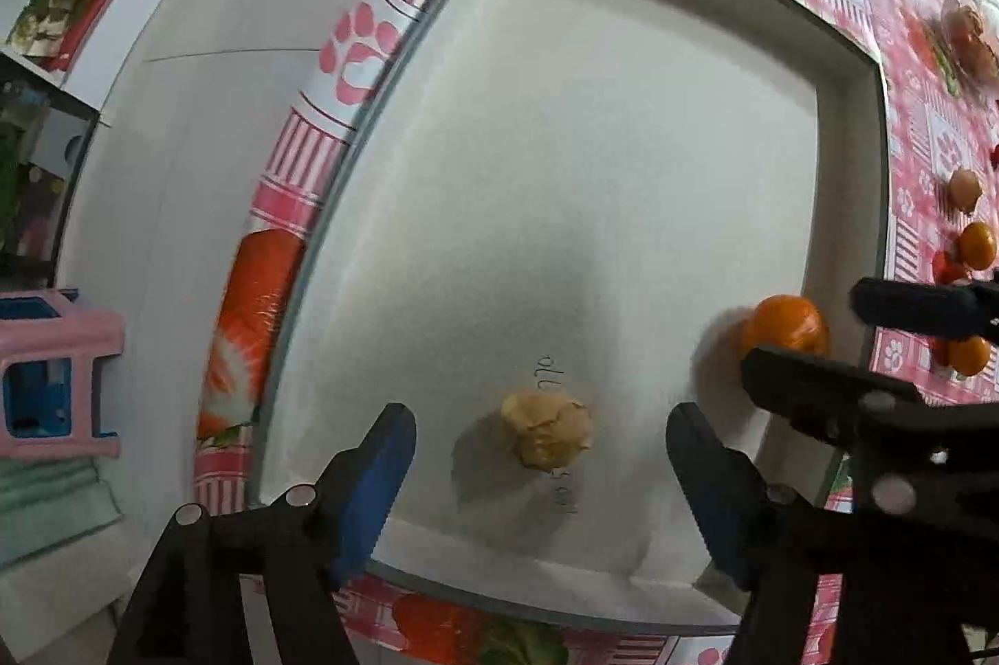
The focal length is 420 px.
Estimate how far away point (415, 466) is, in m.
0.147
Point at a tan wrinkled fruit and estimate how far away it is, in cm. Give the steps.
Pixel: (546, 429)
Opposite edges: (510, 431), (590, 431)
Size in pixels = 590 - 510 = 80 px
True size ≈ 2.6 cm
Distance = focal length × true size / size in pixels = 420 × 2.6 / 80 = 13.7 cm
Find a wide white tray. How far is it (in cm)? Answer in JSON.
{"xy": [619, 121], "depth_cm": 16.3}
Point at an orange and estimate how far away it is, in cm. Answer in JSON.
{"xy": [786, 326], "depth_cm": 13.6}
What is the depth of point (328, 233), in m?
0.123
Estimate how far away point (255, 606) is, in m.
0.132
